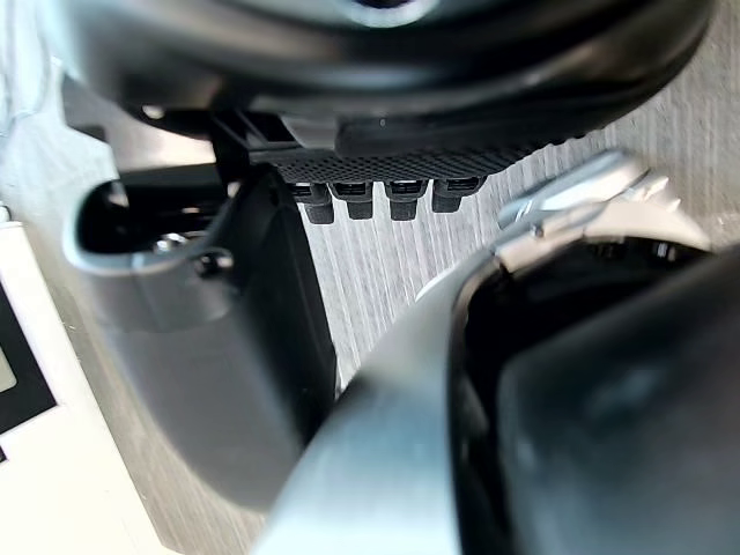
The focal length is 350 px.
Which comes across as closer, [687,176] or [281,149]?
[281,149]

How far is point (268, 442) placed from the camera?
6.2cm

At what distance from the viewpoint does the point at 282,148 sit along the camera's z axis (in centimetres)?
7.6

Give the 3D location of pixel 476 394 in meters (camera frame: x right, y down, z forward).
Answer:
(0.020, 0.022, 0.068)

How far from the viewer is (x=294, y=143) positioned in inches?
2.91

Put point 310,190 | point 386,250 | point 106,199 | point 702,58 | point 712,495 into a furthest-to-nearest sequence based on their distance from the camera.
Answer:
point 386,250 → point 702,58 → point 310,190 → point 106,199 → point 712,495

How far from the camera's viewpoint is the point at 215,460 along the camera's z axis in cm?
6.2

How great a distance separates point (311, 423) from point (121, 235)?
0.158 feet

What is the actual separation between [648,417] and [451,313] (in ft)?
0.146

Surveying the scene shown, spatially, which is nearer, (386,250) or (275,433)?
(275,433)

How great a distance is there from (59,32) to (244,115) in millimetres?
25

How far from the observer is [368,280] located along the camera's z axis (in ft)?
2.588

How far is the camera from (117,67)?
0.045m

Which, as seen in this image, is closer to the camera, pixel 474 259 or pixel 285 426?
pixel 285 426

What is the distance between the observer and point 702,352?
7.9 centimetres

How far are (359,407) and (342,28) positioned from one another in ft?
0.204

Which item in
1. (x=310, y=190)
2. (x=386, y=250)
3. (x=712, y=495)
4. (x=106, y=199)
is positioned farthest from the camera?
(x=386, y=250)

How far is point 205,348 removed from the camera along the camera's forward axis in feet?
0.172

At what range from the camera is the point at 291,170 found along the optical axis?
92mm

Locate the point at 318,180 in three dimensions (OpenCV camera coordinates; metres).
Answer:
(-0.017, -0.030, 0.102)

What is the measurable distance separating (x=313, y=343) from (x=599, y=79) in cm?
6.4

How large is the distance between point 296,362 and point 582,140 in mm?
650

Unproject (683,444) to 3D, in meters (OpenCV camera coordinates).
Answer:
(0.058, 0.031, 0.064)
